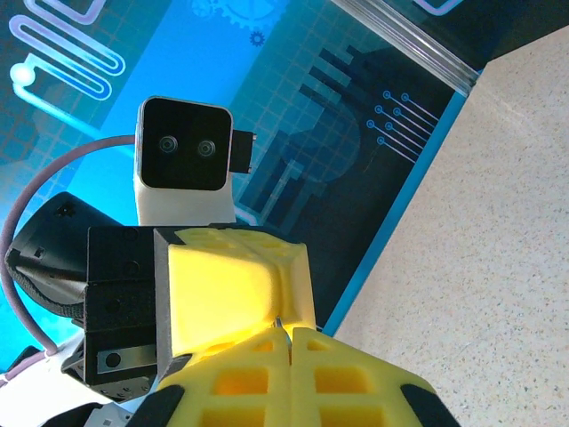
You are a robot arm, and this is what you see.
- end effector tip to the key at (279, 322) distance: 0.7 centimeters
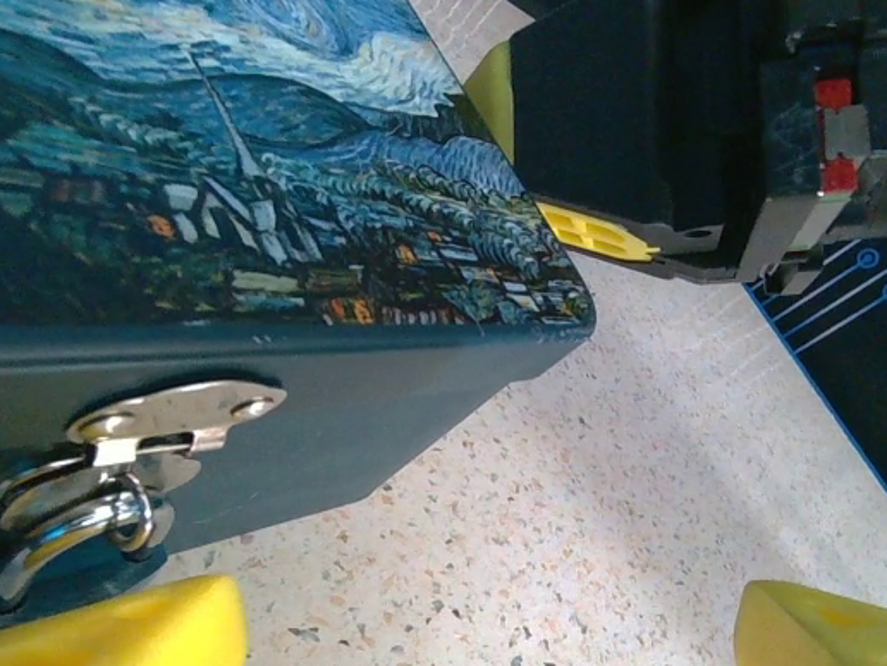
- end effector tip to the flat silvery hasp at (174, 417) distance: 5.0 centimeters
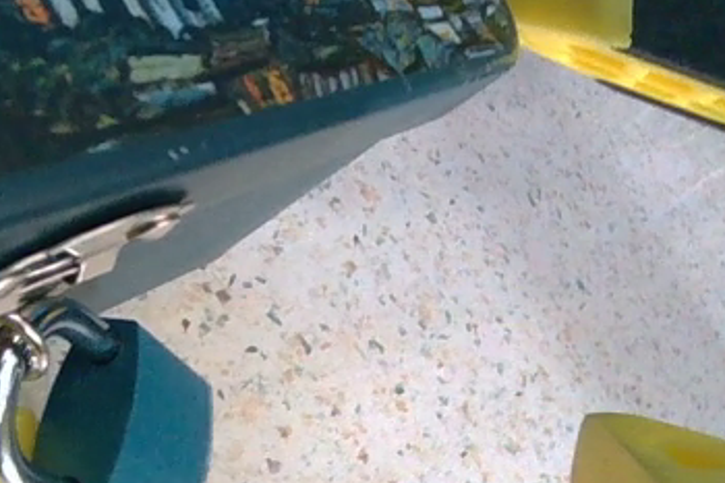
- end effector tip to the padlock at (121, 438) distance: 2.3 centimeters
